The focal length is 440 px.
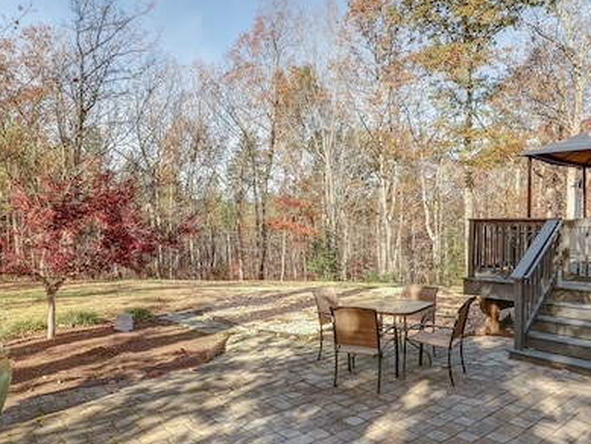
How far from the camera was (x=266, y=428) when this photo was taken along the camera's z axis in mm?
3557

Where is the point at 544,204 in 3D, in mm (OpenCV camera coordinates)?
(11645, -774, 20684)

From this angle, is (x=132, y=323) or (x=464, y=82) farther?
(x=464, y=82)

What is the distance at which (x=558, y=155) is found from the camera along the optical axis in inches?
296

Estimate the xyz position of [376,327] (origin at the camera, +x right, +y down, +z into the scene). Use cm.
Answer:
(78, 104, 422)

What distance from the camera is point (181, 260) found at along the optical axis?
25.3 m

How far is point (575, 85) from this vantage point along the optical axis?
578 inches

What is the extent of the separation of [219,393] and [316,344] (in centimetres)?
214

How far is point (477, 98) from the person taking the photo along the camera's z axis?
1485cm

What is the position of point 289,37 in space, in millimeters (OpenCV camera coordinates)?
(-290, -8004, 19413)

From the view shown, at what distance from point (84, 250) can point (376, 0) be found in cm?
1523

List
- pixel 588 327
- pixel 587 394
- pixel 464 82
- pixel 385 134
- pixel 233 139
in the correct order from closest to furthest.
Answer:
pixel 587 394 < pixel 588 327 < pixel 464 82 < pixel 385 134 < pixel 233 139

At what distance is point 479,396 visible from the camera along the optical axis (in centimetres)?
423

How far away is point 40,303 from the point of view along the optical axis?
30.5ft

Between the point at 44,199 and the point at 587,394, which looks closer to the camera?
the point at 587,394

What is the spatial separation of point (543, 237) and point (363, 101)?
12.4 meters

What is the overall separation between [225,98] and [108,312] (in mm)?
14745

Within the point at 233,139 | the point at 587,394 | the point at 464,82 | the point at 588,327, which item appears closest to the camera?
the point at 587,394

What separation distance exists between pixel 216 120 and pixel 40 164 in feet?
27.5

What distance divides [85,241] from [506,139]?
12.6 meters

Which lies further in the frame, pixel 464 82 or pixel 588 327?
pixel 464 82

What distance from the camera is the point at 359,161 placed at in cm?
2052

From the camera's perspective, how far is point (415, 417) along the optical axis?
12.3 ft
